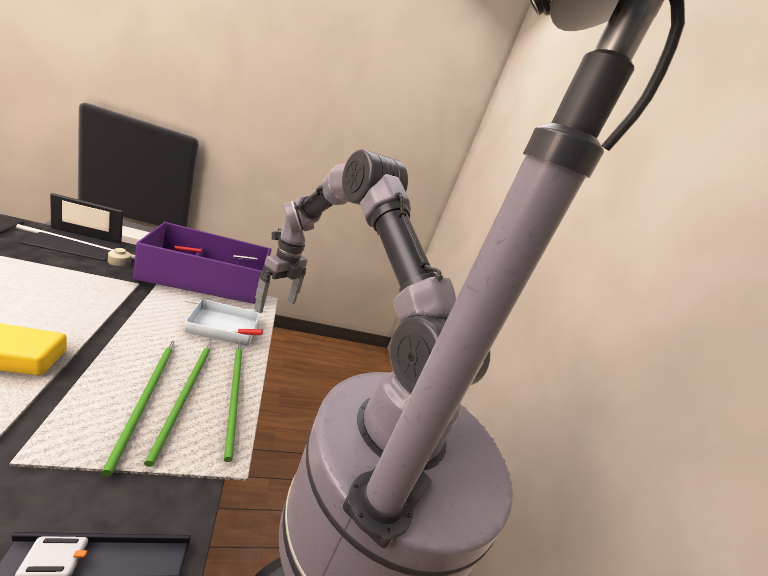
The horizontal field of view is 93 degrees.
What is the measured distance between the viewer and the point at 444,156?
208.9 cm

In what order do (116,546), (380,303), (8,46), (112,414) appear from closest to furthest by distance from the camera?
(116,546) → (112,414) → (8,46) → (380,303)

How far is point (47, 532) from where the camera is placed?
503 millimetres

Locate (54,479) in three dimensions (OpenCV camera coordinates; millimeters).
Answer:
(-523, 304, 581)

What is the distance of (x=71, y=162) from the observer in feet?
5.869

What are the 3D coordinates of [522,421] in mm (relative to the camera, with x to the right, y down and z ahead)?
(469, 453, 1241)

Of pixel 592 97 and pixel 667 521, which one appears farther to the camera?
pixel 667 521

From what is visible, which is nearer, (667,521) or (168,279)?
(667,521)

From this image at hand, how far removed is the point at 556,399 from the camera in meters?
1.129

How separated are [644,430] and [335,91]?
73.30 inches

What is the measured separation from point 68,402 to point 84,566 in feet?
1.045

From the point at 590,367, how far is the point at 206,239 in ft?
4.303

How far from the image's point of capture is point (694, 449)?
30.20 inches

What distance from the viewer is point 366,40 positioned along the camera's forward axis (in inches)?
69.69

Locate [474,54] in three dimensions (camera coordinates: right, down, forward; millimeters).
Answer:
(464, -1198, 1879)

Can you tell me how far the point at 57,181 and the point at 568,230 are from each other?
2.340 m

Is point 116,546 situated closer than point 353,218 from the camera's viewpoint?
Yes

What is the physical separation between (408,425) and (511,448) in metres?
1.029

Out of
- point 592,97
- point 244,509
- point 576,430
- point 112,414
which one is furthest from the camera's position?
point 244,509

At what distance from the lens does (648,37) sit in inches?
43.75

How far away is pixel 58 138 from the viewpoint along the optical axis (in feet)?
5.694

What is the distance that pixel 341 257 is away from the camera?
2.263m

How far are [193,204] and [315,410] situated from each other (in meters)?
1.276
